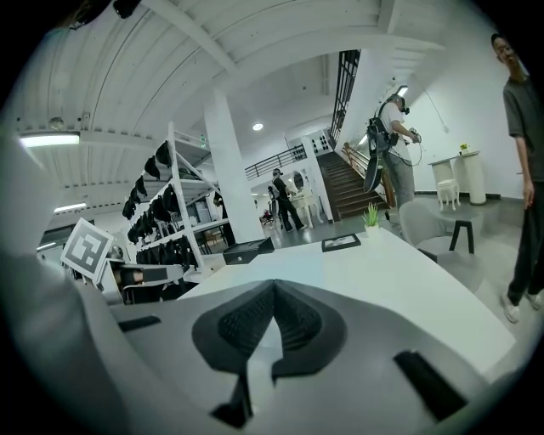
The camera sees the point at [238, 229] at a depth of one hundred thirty-two centimetres.
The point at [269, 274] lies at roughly forty-six centimetres from the camera.
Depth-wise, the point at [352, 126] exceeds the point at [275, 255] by two hundred sixty-two centimetres.
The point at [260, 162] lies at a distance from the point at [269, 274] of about seven hundred three centimetres.
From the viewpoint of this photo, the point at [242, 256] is sixty-two centimetres away.
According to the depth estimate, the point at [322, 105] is five hundred six centimetres from the camera.
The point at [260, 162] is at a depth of six hundred sixty-six centimetres.
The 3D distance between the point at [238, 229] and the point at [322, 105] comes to seven hundred forty-four centimetres.
